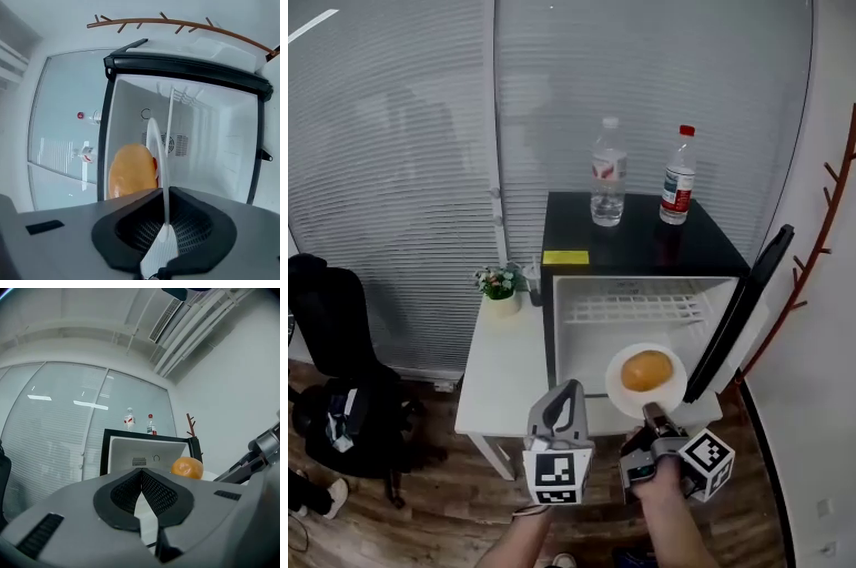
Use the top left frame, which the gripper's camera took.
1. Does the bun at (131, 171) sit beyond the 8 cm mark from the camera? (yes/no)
Yes.
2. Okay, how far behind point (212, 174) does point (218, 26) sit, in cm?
7.5 cm.
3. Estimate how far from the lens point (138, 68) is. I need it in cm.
25.3 cm.
